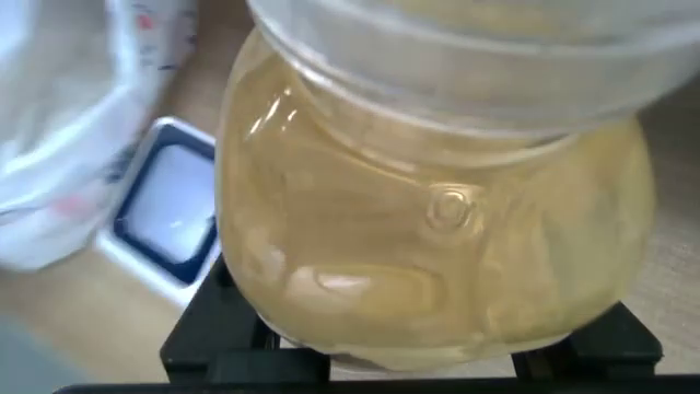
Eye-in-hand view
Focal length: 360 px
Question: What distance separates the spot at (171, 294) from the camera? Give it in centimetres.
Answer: I'd estimate 24.6 cm.

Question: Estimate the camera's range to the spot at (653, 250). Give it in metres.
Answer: Maybe 0.227 m.

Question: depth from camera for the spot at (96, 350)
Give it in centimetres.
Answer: Roughly 24.2 cm from the viewpoint.

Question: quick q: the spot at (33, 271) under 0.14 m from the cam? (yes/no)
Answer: no

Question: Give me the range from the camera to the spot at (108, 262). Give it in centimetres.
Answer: Somewhere near 26.2 cm.

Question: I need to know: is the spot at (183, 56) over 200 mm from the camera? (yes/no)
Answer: yes

